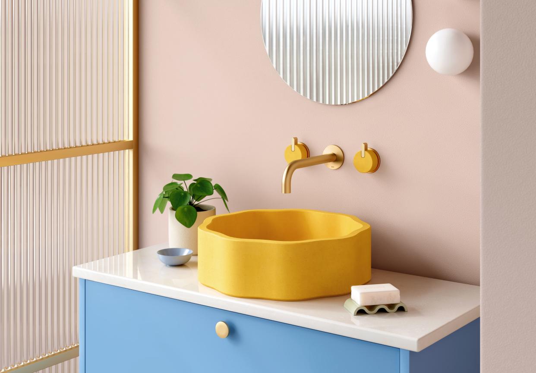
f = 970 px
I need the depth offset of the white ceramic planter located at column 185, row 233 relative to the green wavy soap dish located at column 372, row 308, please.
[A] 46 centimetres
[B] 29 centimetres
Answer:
A
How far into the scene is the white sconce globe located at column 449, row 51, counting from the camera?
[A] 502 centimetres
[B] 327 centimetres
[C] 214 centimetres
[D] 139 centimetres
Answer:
C
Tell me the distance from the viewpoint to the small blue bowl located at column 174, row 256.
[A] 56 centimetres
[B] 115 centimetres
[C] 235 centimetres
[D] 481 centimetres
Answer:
C
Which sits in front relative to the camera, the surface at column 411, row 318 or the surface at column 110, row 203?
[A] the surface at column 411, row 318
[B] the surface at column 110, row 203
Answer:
A
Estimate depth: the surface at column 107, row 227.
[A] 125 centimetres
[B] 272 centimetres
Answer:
B
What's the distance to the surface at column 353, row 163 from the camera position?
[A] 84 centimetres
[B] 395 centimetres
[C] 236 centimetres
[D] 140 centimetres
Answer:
C
